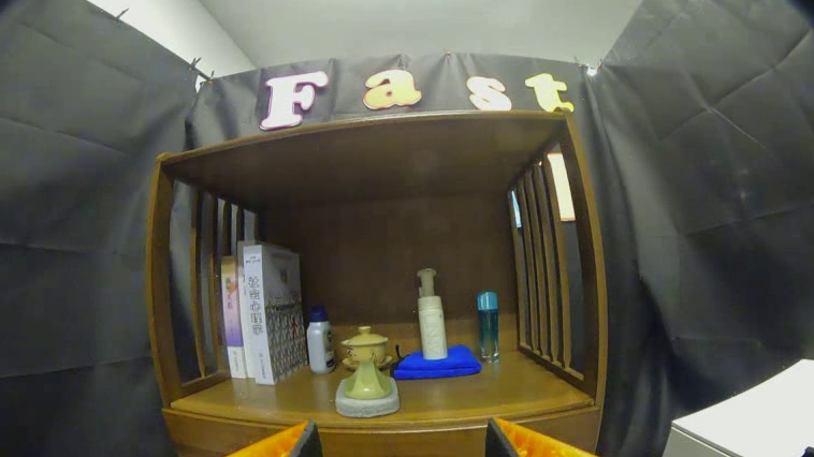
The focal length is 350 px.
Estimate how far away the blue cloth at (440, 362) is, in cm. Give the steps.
True size ≈ 12.1 cm
Edge pixels: (398, 366), (475, 359)
Apparent size = sqrt((475 - 398)^2 + (366 - 359)^2) = 77 px
Distance from the camera = focal length * true size / apparent size = 350 * 12.1 / 77 = 55.0 cm
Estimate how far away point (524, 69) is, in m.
1.309
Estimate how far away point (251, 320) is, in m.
0.499
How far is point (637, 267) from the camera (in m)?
1.010
